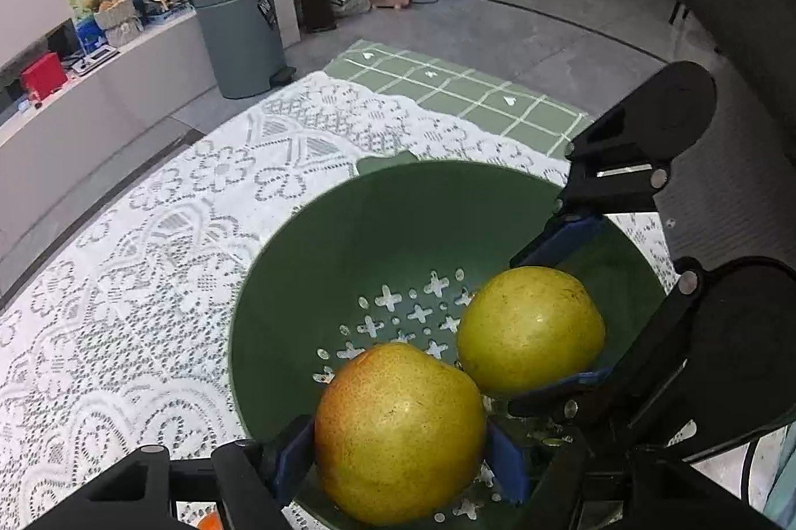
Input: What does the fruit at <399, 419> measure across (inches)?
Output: The breadth of the fruit at <399, 419> is about 2.1 inches.
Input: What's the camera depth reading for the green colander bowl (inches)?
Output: Looking through the camera, the green colander bowl is about 9.8 inches away.
